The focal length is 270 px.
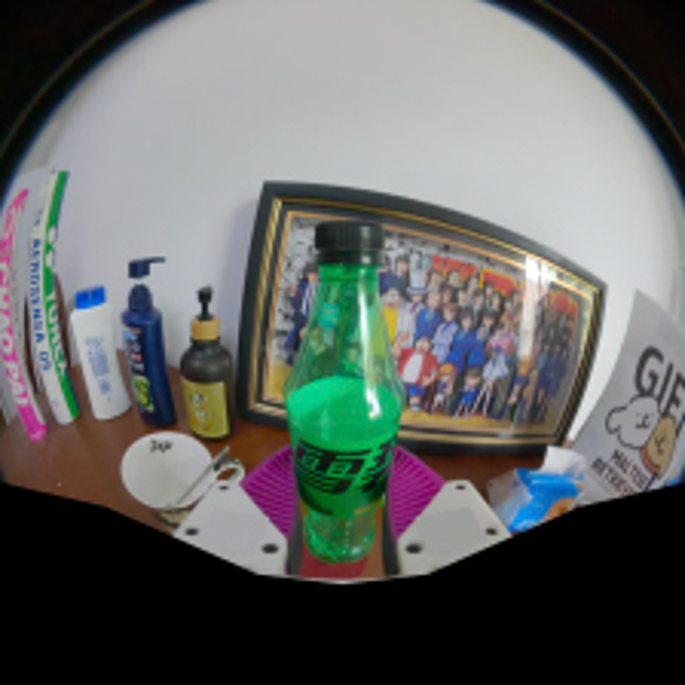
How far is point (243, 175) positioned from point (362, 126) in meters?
0.209

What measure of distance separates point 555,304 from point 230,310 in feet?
1.810

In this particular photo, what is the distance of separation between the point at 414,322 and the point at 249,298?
0.736ft

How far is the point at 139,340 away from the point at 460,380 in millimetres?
444

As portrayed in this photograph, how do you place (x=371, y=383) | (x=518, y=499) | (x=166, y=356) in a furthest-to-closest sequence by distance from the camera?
(x=166, y=356) > (x=518, y=499) > (x=371, y=383)

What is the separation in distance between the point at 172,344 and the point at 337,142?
0.479 metres

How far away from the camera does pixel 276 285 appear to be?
35.2 cm

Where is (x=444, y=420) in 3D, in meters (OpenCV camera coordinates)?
(0.156, 0.121, 0.377)

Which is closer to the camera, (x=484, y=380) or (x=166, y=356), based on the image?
(x=484, y=380)

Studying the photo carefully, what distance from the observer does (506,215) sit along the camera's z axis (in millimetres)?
344

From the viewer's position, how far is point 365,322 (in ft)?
0.311

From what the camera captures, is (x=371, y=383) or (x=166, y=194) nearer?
(x=371, y=383)

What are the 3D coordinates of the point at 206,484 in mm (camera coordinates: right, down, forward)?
(-113, 119, 177)

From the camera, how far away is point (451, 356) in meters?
0.356

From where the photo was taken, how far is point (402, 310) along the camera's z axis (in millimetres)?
350

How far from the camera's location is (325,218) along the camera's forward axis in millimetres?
331

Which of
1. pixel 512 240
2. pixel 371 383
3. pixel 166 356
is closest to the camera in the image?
pixel 371 383

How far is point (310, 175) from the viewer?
353mm

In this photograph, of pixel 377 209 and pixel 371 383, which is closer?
pixel 371 383

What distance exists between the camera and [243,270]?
41.0 cm

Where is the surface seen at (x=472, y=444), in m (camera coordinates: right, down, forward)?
(0.206, 0.164, 0.367)

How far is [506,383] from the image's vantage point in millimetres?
360

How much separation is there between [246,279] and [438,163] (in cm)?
34.1
